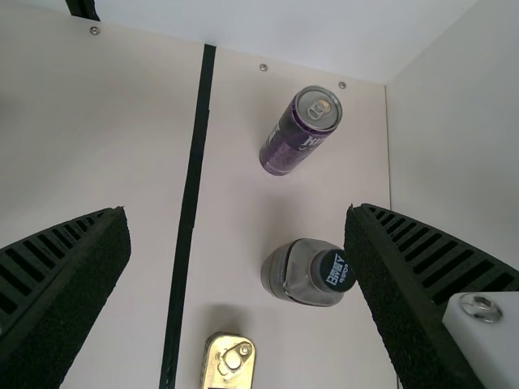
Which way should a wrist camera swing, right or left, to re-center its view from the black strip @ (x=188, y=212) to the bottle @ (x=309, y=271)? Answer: right
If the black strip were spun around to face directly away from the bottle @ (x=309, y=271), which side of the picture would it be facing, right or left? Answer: left
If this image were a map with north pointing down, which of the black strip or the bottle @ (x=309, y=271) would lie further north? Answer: the bottle
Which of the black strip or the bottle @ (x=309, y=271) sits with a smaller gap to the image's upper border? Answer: the black strip
